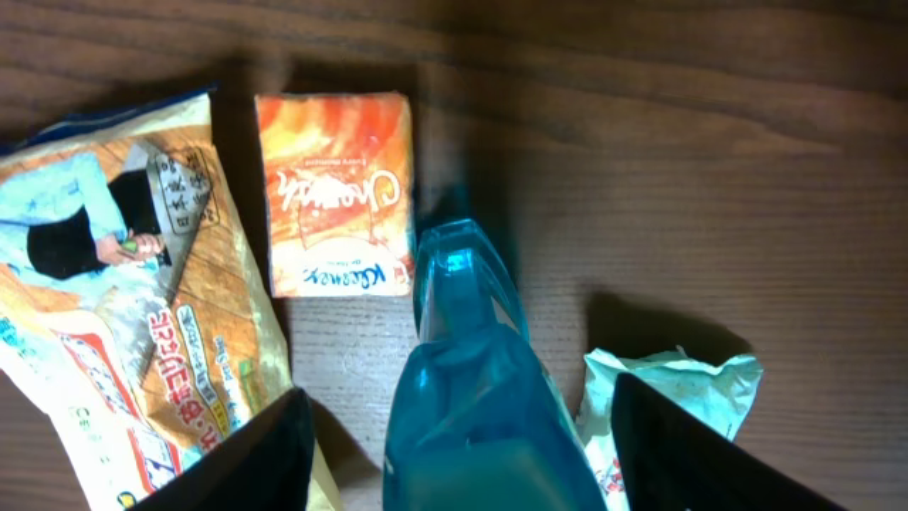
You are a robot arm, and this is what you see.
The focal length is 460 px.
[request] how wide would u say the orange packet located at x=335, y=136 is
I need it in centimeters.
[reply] 4.9 centimeters
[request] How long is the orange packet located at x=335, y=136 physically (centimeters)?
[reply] 6.9 centimeters
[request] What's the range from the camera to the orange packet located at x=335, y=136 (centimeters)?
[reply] 15.4 centimeters
